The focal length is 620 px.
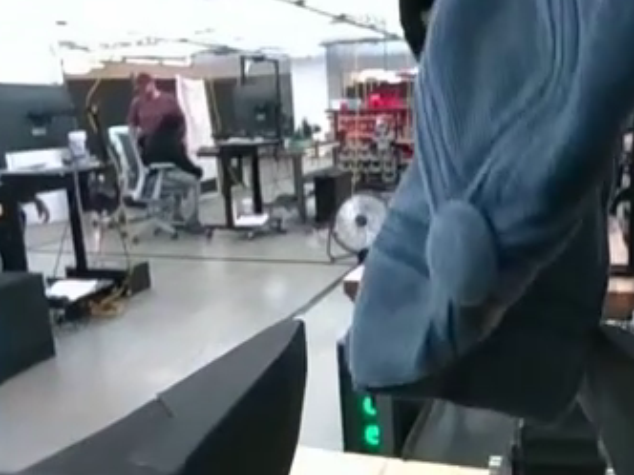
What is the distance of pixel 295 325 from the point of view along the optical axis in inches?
4.06

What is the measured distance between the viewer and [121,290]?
4329mm

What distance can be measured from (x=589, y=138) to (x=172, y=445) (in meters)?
0.068

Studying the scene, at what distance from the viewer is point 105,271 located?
4384 mm

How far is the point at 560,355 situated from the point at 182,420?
0.076m

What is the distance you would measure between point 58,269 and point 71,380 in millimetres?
1382

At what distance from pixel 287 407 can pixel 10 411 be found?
3262 millimetres

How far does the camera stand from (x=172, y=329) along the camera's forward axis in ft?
12.466

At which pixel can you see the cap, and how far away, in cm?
(552,149), 8.9 cm

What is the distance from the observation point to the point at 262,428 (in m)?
0.082

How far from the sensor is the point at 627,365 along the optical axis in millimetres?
86

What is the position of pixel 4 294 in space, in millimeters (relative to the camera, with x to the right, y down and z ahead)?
(-1570, 295, 3380)

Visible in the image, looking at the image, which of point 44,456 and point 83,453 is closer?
point 83,453

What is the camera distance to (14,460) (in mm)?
2540

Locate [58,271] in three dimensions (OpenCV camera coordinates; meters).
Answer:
(-1.701, 0.232, 4.386)

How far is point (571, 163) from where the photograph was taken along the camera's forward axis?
8.8cm

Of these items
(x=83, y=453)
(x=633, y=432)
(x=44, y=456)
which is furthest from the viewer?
(x=44, y=456)
